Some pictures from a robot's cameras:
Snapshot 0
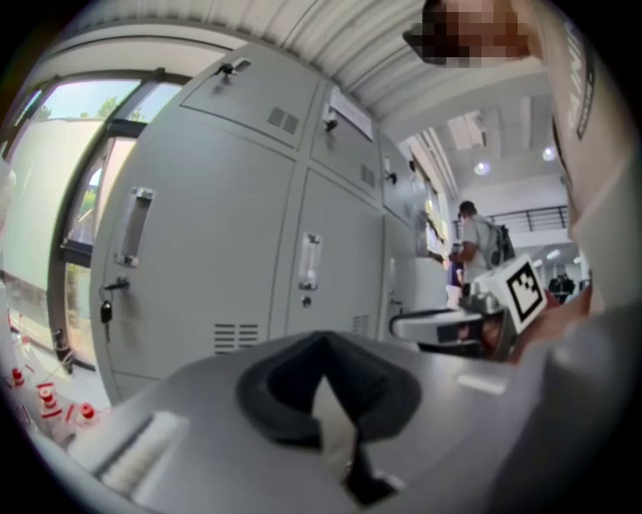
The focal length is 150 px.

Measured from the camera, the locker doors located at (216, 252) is 19 centimetres away.
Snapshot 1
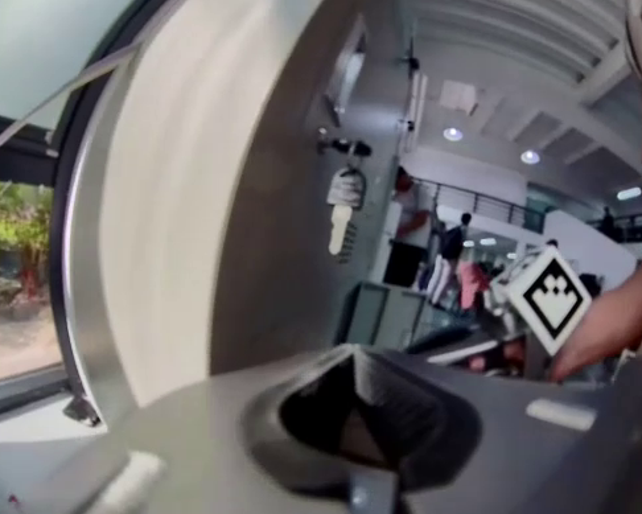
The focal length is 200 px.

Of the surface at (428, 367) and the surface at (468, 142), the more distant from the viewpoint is the surface at (468, 142).
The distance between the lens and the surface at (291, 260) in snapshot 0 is 27 centimetres.
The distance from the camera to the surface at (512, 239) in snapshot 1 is 453 centimetres.
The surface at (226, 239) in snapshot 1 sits 8 centimetres from the camera.
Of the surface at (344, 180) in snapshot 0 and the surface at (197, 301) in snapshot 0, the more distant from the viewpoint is the surface at (344, 180) in snapshot 0.
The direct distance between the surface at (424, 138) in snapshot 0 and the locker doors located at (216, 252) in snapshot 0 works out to 528 centimetres.
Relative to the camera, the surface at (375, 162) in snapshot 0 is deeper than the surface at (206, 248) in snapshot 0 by 30 centimetres.
